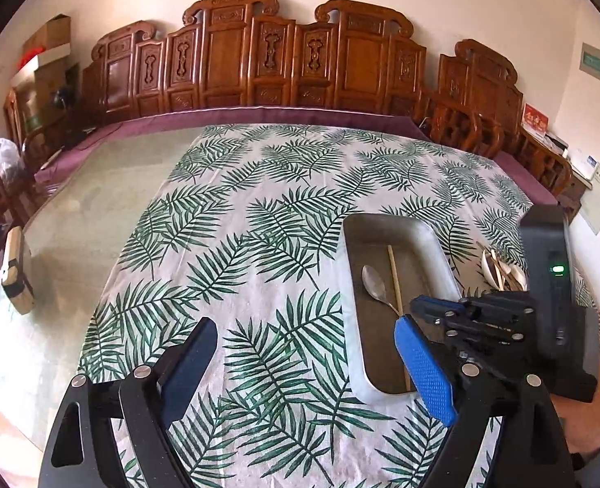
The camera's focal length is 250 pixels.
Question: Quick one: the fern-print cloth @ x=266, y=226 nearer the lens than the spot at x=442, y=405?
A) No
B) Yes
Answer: A) No

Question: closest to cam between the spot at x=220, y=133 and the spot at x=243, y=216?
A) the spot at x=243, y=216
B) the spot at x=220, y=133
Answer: A) the spot at x=243, y=216

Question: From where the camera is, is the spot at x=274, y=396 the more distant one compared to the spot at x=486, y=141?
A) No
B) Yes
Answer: A) No

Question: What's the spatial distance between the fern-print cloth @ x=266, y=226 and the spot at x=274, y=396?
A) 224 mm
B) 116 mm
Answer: A) 224 mm

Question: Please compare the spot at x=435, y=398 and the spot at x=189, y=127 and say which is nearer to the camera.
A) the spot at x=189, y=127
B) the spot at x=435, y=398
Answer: B) the spot at x=435, y=398

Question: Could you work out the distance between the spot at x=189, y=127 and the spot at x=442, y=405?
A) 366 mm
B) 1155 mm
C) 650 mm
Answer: B) 1155 mm

